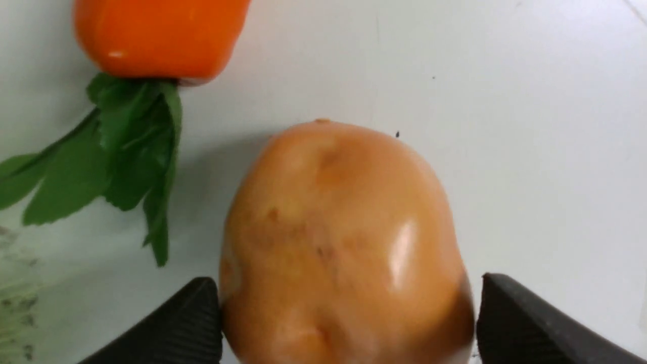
- depth reading for point (297,61) (inches): 6
- point (210,114) distance from point (217,258) (inches): 2
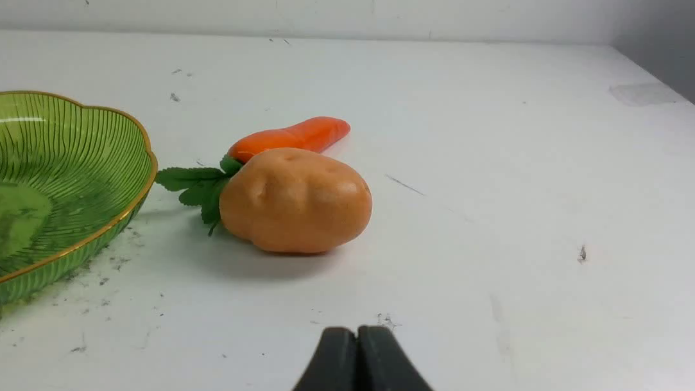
- depth reading for point (441,191) (inches): 18
- point (441,191) distance from point (662,247) (inches): 6
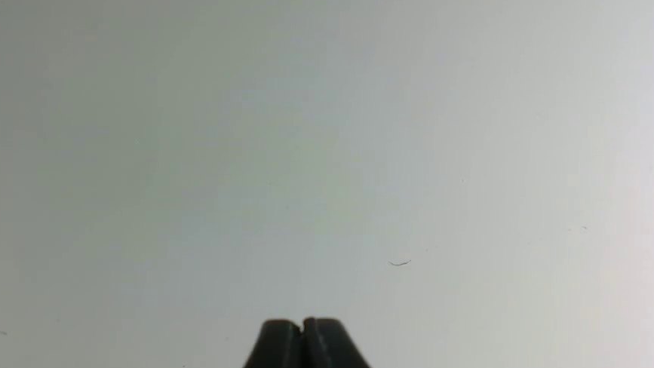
- depth reading for point (25,225) (inches): 17
- point (627,316) distance from point (25,225) (inches): 15
